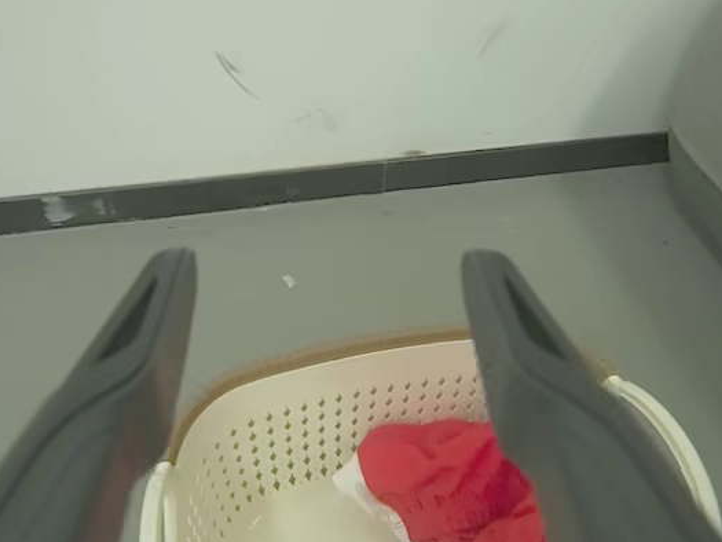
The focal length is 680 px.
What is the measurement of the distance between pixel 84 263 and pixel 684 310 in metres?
0.60

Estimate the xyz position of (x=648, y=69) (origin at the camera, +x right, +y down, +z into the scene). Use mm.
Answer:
(316, -220, 717)

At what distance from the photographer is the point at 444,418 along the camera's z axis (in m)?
0.50

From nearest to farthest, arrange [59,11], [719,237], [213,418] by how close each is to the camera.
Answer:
[213,418]
[59,11]
[719,237]

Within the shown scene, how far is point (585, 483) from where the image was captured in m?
0.09

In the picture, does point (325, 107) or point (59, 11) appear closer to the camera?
point (59, 11)

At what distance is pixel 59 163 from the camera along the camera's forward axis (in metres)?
0.66

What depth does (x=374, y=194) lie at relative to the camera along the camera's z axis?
0.76m

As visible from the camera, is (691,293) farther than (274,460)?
Yes

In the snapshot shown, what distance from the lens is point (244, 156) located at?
0.70m

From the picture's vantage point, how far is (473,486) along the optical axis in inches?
18.10

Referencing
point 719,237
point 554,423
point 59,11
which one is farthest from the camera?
point 719,237

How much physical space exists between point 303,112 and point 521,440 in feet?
2.01

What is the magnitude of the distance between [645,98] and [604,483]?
2.511ft

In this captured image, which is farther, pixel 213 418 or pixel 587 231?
pixel 587 231

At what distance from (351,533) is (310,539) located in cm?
3.0

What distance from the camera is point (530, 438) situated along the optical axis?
3.85 inches

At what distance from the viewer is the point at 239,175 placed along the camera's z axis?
725 millimetres

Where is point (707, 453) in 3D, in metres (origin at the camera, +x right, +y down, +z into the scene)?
(0.286, 0.149, 0.581)

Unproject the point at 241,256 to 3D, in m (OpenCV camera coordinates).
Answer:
(-0.121, -0.015, 0.684)

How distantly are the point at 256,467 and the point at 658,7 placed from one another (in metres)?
0.57

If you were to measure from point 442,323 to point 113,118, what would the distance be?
1.226 feet

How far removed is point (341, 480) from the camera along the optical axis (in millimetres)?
486
